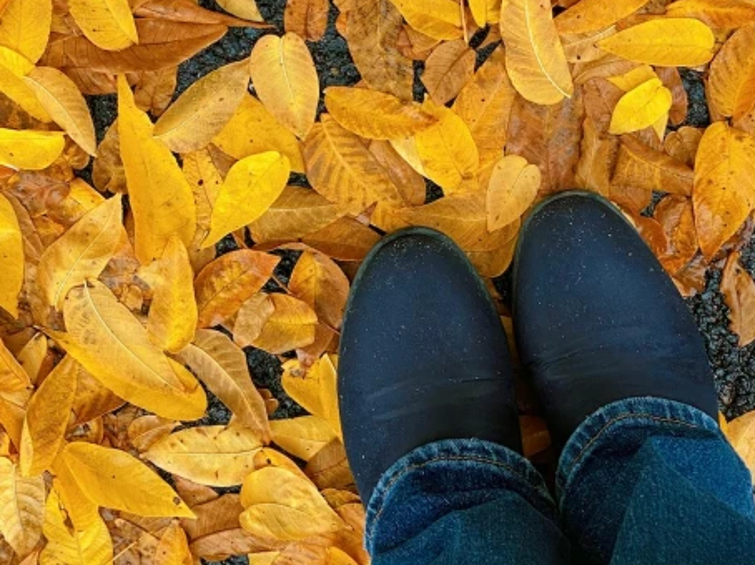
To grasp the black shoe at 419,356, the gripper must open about 10.3 cm.
